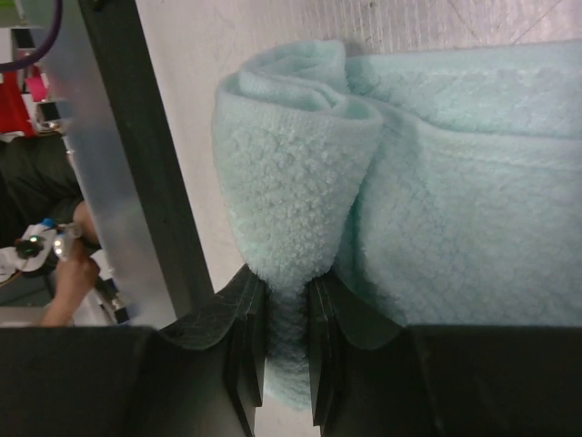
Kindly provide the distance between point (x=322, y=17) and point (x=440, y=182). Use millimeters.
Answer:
About 66 mm, straight-line.
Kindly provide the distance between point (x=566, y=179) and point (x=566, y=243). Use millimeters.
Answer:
About 15 mm, straight-line.
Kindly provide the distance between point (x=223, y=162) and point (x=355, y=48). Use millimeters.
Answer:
About 54 mm, straight-line.
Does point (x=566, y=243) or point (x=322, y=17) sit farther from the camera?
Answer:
Point (x=322, y=17) is the more distant one.
